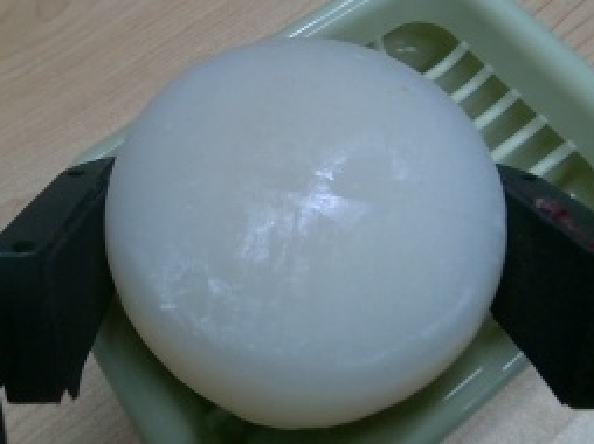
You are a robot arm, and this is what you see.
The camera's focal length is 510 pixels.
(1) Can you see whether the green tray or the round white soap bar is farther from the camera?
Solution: The green tray
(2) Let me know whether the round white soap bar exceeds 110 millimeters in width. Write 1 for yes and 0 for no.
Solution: 0
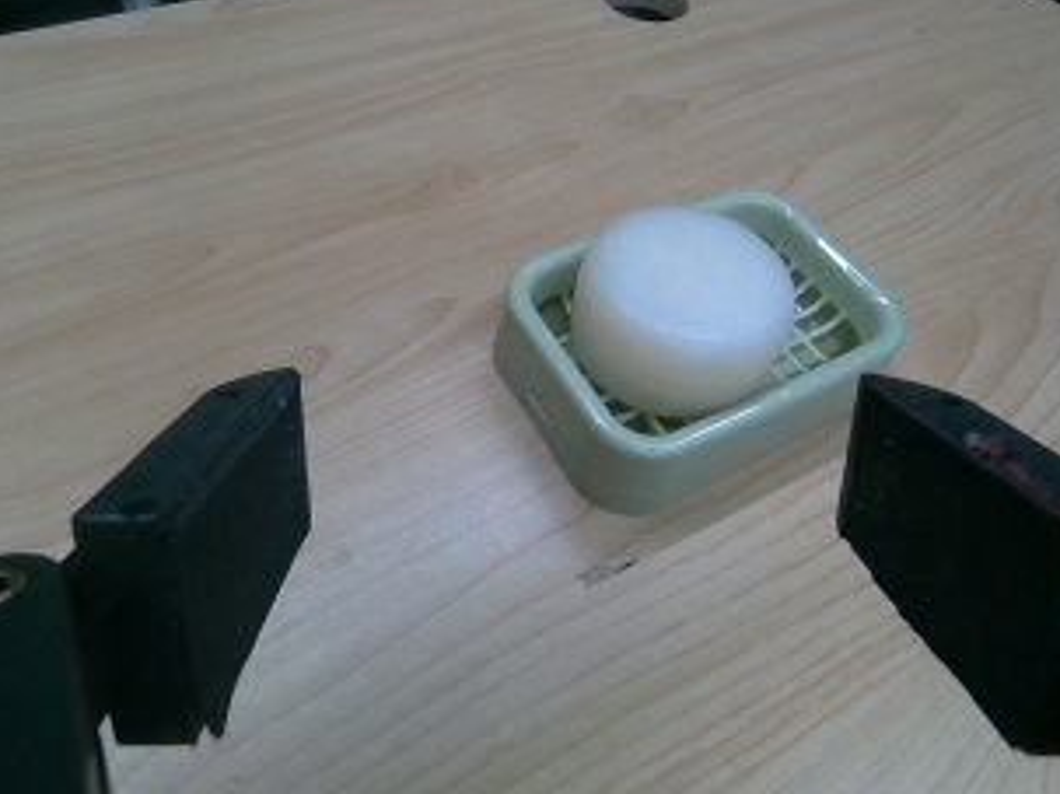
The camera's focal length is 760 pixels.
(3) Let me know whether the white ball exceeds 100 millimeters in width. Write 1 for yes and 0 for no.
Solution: 0
